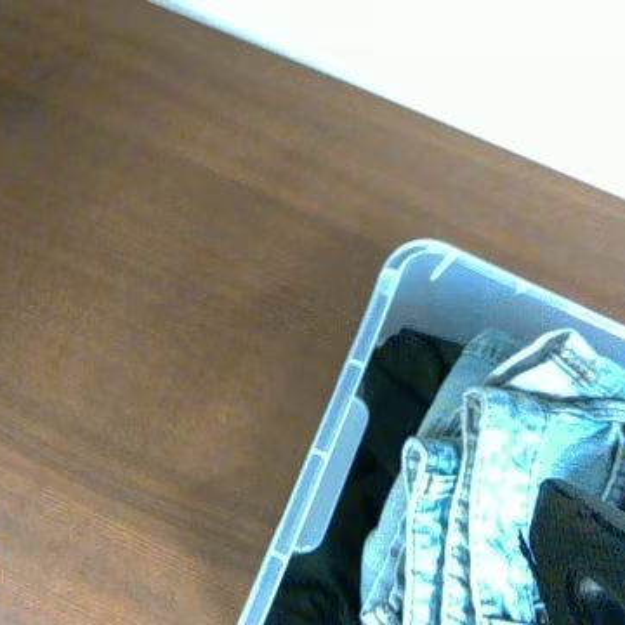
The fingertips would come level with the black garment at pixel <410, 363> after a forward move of 0.24 m.
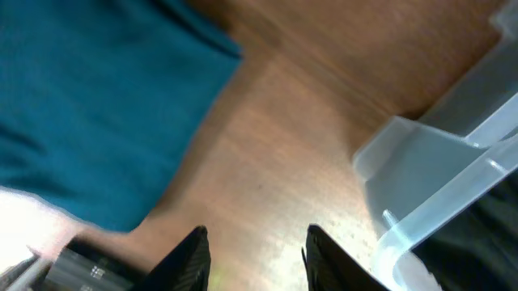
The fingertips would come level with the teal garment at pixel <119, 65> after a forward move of 0.13 m.
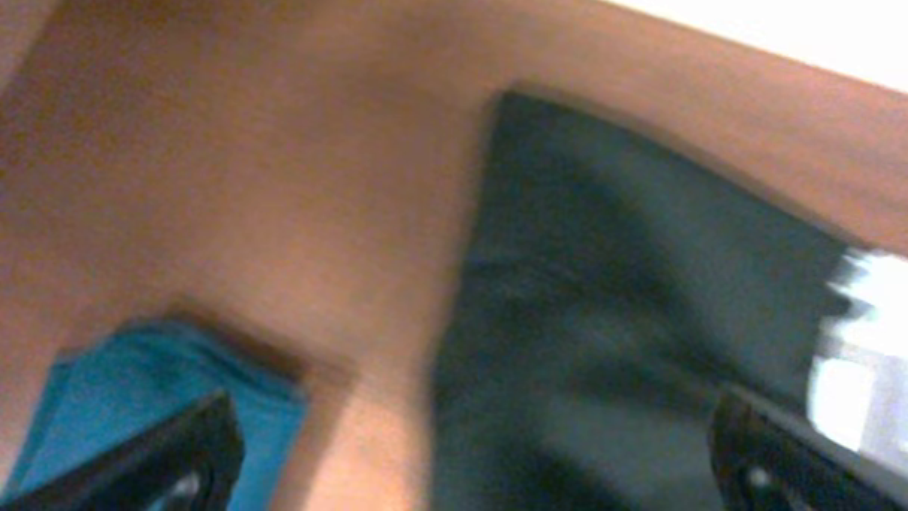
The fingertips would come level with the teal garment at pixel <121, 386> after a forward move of 0.20 m.
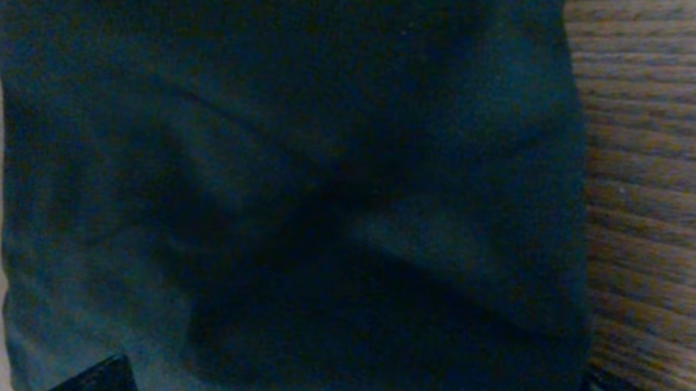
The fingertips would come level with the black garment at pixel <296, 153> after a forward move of 0.04 m.
